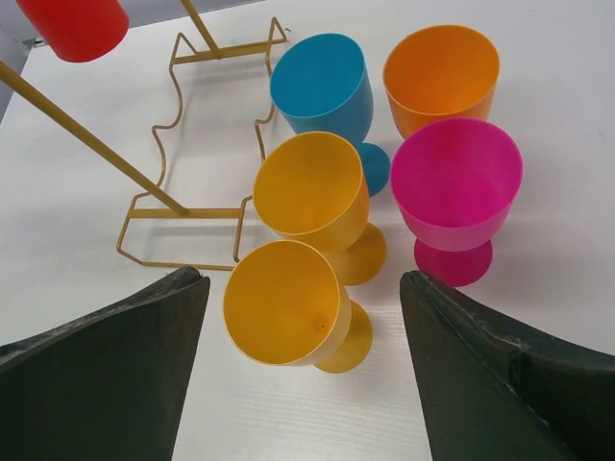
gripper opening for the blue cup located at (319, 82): 8.8 cm.
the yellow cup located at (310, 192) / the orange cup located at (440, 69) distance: 14.8 cm.
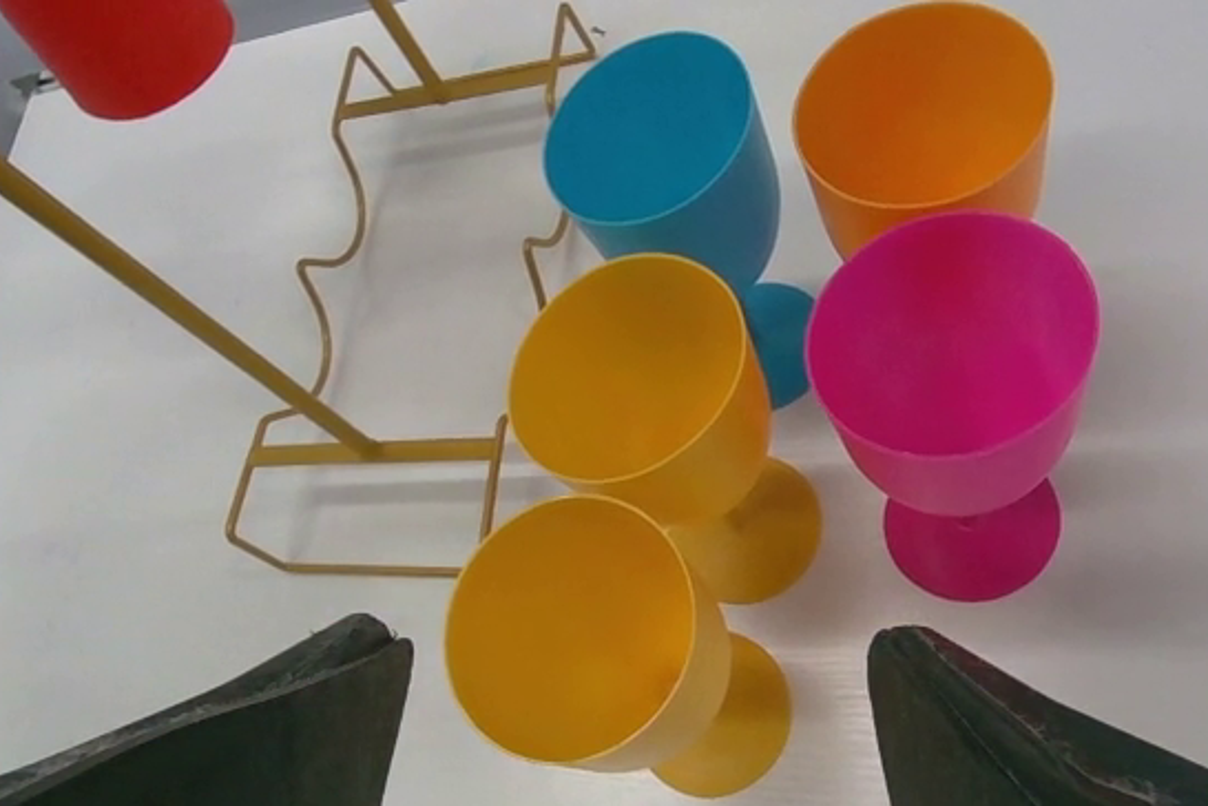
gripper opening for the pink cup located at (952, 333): 7.9 cm.
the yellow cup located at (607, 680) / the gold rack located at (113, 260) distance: 23.3 cm.
